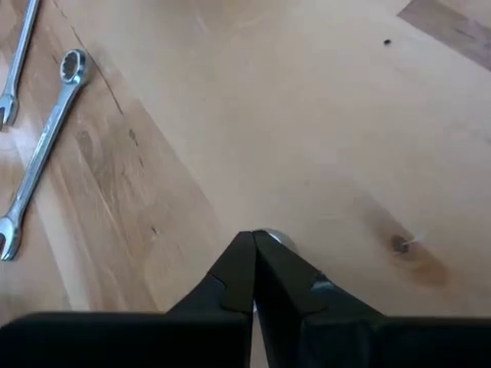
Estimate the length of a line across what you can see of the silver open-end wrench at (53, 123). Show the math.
True size ≈ 12.9 cm
Edges: (0, 253), (83, 51)
Size in the image = √((83 - 0)² + (253 - 51)²) = 218 px
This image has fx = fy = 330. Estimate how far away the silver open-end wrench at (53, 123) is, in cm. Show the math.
Distance = focal length · true size / size in the image = 330 · 12.9 / 218 = 19.5 cm
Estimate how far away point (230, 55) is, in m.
0.133
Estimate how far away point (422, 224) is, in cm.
9.4
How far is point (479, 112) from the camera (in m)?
0.090
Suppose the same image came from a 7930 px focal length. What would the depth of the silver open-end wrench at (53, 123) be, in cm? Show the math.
Distance = focal length · true size / size in the image = 7930 · 12.9 / 218 = 469.3 cm
